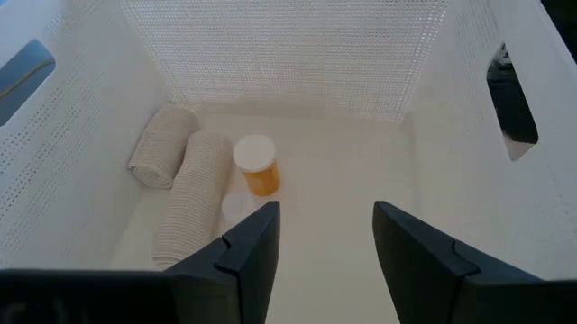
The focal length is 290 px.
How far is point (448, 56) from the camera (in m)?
0.29
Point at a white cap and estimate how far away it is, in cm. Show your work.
Pixel: (255, 151)
Edges: (233, 153), (275, 153)
Size in the image = 275 - 233 = 42 px
Actual size ≈ 4.5 cm
Distance = focal length * actual size / size in the image = 290 * 4.5 / 42 = 31.1 cm
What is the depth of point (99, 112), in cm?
29.5
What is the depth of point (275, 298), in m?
0.29
